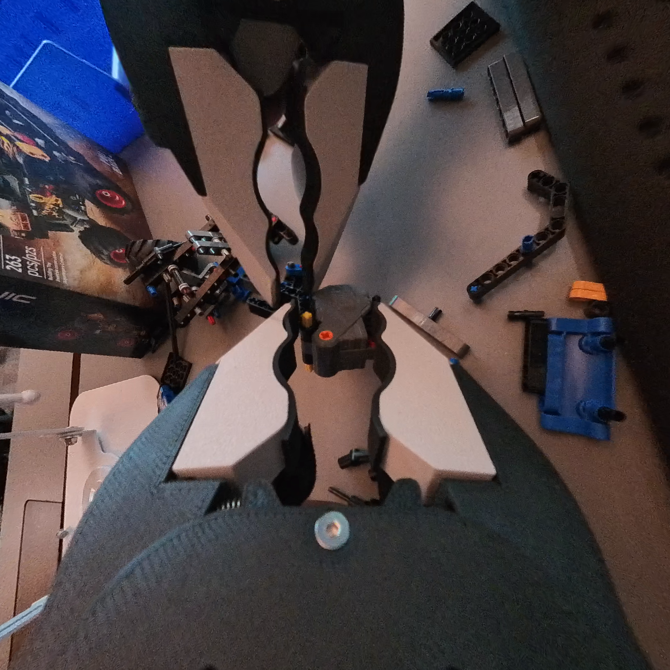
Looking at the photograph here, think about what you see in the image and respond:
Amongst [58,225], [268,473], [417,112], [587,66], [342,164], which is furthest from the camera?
[58,225]

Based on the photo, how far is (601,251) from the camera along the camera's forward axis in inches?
5.39

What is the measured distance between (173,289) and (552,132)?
0.308m

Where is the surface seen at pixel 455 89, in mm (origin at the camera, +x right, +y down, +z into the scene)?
(79, -161, 184)

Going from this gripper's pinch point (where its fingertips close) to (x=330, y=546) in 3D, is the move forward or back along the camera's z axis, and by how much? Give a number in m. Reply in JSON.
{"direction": "back", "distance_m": 0.100}

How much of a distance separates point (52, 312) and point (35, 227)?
66 millimetres

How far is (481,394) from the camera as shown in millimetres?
81

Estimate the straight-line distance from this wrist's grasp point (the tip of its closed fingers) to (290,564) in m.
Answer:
0.119

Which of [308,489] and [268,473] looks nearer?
[268,473]

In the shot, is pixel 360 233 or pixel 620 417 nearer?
pixel 620 417

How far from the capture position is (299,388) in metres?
0.212

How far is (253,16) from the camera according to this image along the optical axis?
88 mm

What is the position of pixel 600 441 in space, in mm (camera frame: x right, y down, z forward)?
(127, 51, 135)

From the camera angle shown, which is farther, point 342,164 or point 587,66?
point 587,66

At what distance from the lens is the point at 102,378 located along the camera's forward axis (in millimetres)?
331

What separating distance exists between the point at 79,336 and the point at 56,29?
0.481 meters

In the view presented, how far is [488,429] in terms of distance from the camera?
72 mm

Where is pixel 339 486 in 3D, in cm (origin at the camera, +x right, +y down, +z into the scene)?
(0.3, 10.2, 18.8)

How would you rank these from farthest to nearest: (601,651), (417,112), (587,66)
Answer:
(417,112) > (587,66) > (601,651)

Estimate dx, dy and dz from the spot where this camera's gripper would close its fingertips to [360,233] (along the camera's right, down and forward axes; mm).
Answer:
(19, -59, 56)

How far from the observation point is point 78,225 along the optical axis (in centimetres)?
24.2

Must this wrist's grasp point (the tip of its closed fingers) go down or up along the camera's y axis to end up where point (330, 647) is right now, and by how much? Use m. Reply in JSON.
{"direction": "down", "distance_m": 0.057}

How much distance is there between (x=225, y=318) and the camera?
257mm

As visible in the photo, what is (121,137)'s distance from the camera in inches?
14.13

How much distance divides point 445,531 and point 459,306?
0.474 feet

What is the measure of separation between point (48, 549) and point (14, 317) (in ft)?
1.049

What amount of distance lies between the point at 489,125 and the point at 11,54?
668 mm
